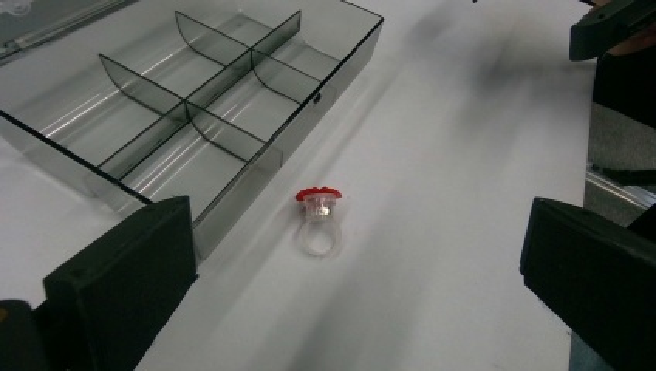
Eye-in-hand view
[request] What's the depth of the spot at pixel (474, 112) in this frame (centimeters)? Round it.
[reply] 25
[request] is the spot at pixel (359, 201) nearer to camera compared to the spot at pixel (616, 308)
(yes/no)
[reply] no
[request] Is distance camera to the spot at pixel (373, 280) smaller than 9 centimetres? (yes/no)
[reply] no
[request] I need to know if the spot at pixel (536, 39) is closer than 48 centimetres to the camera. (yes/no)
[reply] yes
